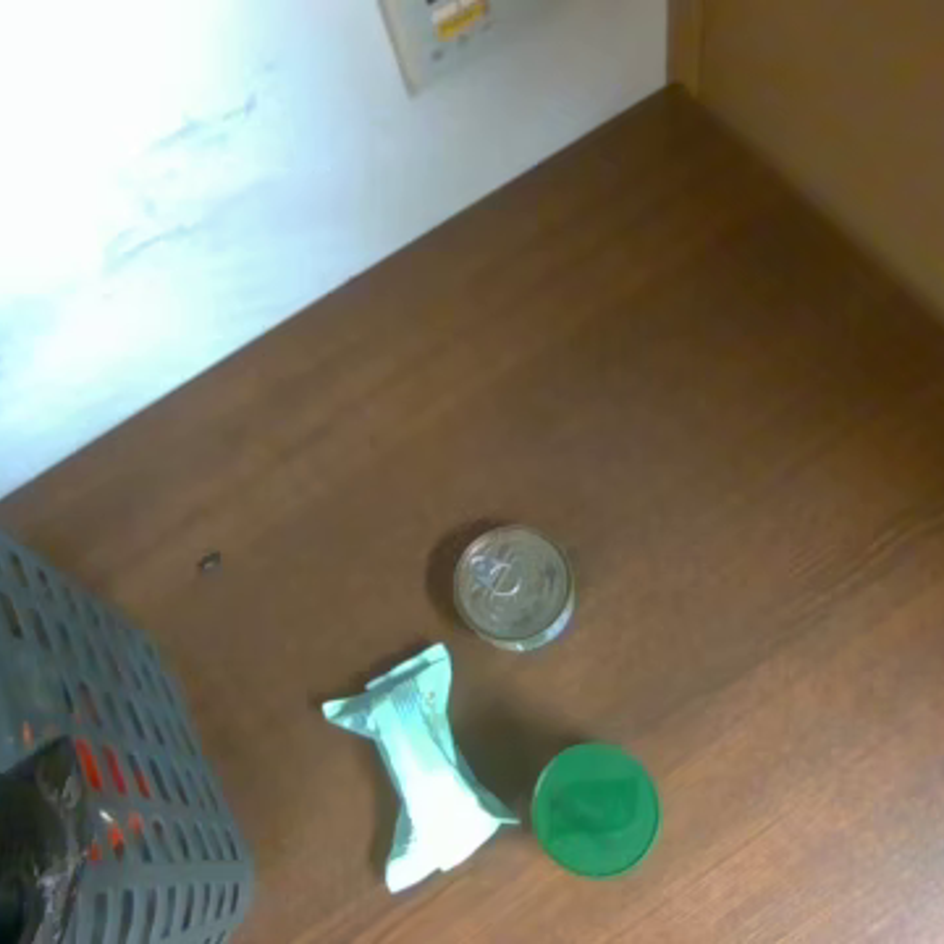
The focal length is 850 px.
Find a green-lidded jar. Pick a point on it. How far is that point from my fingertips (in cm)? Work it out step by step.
Where the fingertips would meet: pixel (528, 781), depth ≈ 9.5 cm
Green-lidded jar: pixel (593, 798), depth ≈ 43.5 cm
Forward = object depth - fingertip depth = 43.5 - 9.5 = 34.0 cm
Right of the fingertips ≈ 3.3 cm
Down from the fingertips ≈ 13.4 cm
Total distance = √(forward² + right² + down²) = √(34.0² + 3.3² + 13.4²) = 36.7 cm
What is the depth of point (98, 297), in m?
0.558
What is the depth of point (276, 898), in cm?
51.0
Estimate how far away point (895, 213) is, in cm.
58.8
